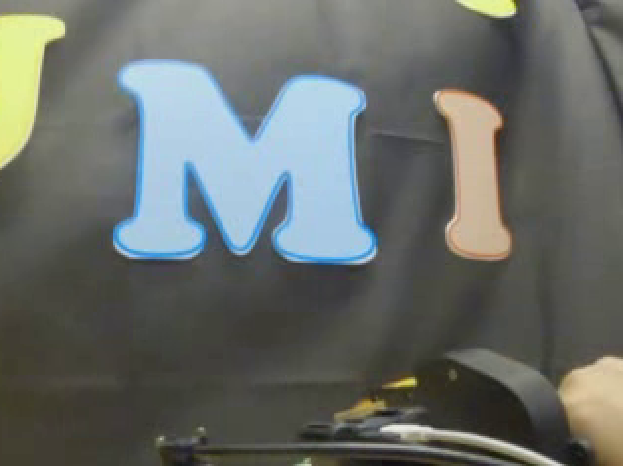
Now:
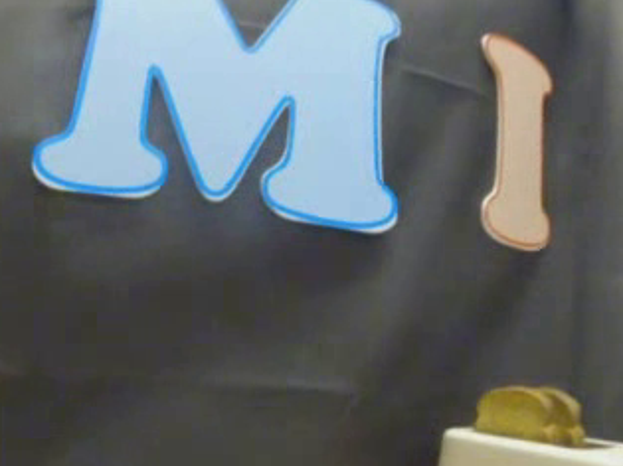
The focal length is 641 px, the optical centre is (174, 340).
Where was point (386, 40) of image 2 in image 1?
[355, 113]
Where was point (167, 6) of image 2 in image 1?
[190, 113]
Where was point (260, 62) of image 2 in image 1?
[261, 148]
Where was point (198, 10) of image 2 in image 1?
[213, 113]
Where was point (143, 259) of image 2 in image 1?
[197, 300]
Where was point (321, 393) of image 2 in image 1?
[335, 383]
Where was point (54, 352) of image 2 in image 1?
[144, 369]
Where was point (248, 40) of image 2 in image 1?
[251, 132]
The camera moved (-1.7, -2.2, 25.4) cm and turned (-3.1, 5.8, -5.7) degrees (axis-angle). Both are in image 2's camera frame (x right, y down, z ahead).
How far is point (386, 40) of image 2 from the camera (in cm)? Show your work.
In image 1: (355, 113)
Lens distortion: too large to triangulate
Depth by eye ≈ 62.0 cm
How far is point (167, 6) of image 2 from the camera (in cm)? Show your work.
In image 1: (190, 113)
Lens distortion: too large to triangulate
Depth by eye ≈ 55.7 cm
